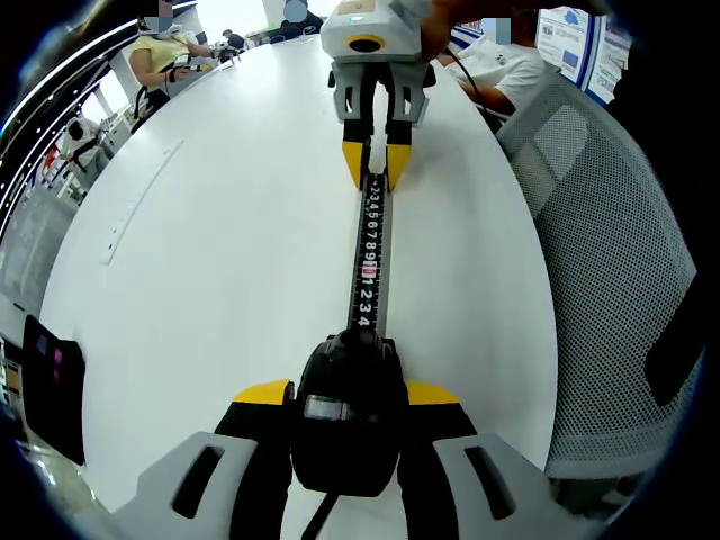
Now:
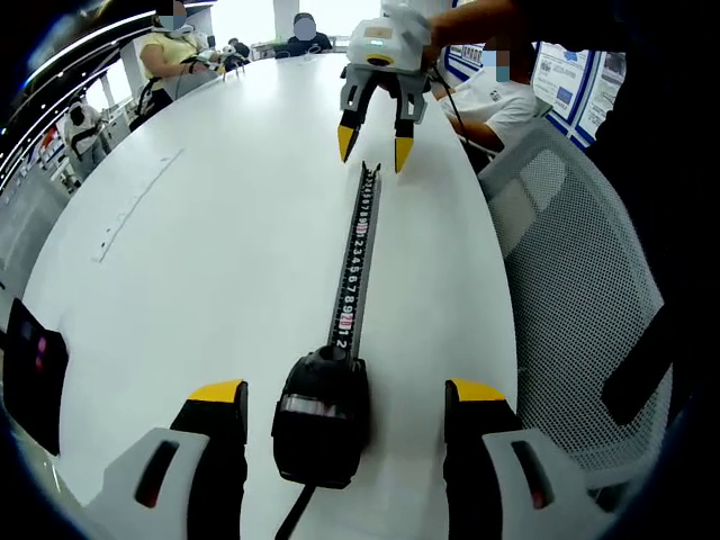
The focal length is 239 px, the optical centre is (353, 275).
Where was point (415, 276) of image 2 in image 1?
[442, 246]
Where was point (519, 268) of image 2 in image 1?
[549, 231]
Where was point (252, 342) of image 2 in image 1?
[270, 333]
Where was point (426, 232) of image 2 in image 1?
[449, 198]
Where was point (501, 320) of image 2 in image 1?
[535, 290]
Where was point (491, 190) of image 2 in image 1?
[511, 150]
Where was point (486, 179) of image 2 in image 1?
[504, 141]
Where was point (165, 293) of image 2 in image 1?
[177, 290]
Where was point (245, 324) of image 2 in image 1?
[261, 314]
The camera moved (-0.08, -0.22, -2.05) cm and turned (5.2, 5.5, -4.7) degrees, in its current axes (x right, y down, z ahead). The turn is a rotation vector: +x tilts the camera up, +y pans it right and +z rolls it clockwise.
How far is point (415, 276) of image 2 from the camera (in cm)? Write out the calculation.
In image 1: (442, 246)
Lens distortion: small
Corrected for the turn = (442, 246) rotated by (-5.2, -5.5, 4.7) degrees = (417, 275)
Parallax in x = 417 - 415 = 2 px, too small to triangulate
Depth ≈ 23.5 cm
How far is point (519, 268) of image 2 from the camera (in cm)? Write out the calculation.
In image 1: (549, 231)
Lens distortion: too large to triangulate
Depth ≈ 25.8 cm
